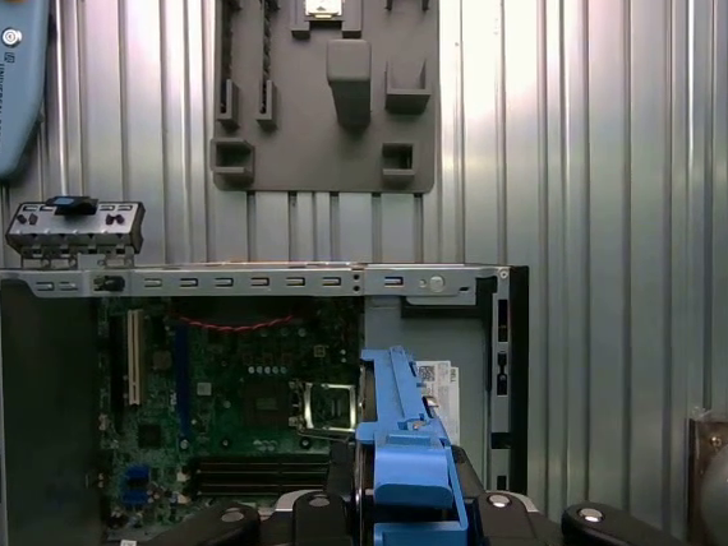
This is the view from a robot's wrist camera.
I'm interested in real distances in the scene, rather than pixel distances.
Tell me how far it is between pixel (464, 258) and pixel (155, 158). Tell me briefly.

The distance is about 311 millimetres.

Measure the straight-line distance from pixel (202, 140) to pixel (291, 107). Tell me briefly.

Close to 92 millimetres.

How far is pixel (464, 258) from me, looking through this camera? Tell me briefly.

483 millimetres, roughly.

